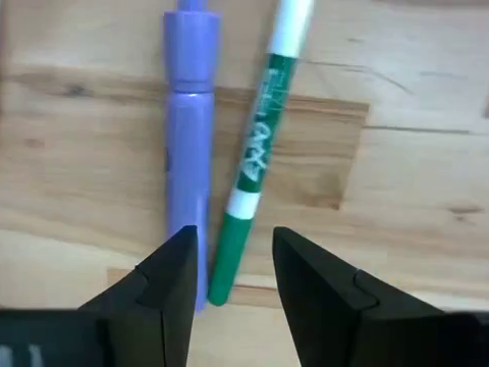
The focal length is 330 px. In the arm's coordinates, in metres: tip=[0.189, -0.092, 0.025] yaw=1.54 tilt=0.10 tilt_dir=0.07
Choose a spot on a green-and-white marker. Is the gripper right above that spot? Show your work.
Green-and-white marker: at (256, 159)
Going straight down, the gripper lands at: (236, 214)
Gap right in the picture: about 0.006 m
Gap up in the picture: about 0.022 m
Picture right, in the arm's axes = (cos(yaw), sin(yaw)) = (cos(1.54), sin(1.54)) = (0.031, 1.000)
Picture up, in the arm's axes = (-sin(yaw), cos(yaw)) = (-1.000, 0.031)
Move = gap right * picture right + gap up * picture up = 0.006 * (0.031, 1.000) + 0.022 * (-1.000, 0.031) = (-0.022, 0.007) m
Goal = tip + move = (0.189, -0.092) + (-0.022, 0.007) = (0.167, -0.085) m
Distance to move = sqrt((-0.022)^2 + 0.007^2) = 0.023 m
Lined up (within 0.02 m)? 0.023 >= 0.02, so no
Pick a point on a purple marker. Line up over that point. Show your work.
Purple marker: at (191, 23)
Going straight down, the gripper lands at: (236, 214)
Gap right in the picture: about -0.015 m
Gap up in the picture: about 0.066 m
Picture right, in the arm's axes = (cos(yaw), sin(yaw)) = (cos(1.54), sin(1.54)) = (0.031, 1.000)
Picture up, in the arm's axes = (-sin(yaw), cos(yaw)) = (-1.000, 0.031)
Move = gap right * picture right + gap up * picture up = -0.015 * (0.031, 1.000) + 0.066 * (-1.000, 0.031) = (-0.066, -0.013) m
Goal = tip + move = (0.189, -0.092) + (-0.066, -0.013) = (0.123, -0.105) m
Distance to move = sqrt((-0.066)^2 + (-0.013)^2) = 0.067 m
Already lined up (within 0.02 m)? 0.067 >= 0.02, so no
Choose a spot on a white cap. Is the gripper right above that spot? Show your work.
White cap: at (292, 30)
Going straight down, the gripper lands at: (236, 214)
Gap right in the picture: about 0.016 m
Gap up in the picture: about 0.065 m
Picture right, in the arm's axes = (cos(yaw), sin(yaw)) = (cos(1.54), sin(1.54)) = (0.031, 1.000)
Picture up, in the arm's axes = (-sin(yaw), cos(yaw)) = (-1.000, 0.031)
Move = gap right * picture right + gap up * picture up = 0.016 * (0.031, 1.000) + 0.065 * (-1.000, 0.031) = (-0.065, 0.018) m
Goal = tip + move = (0.189, -0.092) + (-0.065, 0.018) = (0.124, -0.074) m
Distance to move = sqrt((-0.065)^2 + 0.018^2) = 0.067 m
Lined up (within 0.02 m)? 0.067 >= 0.02, so no
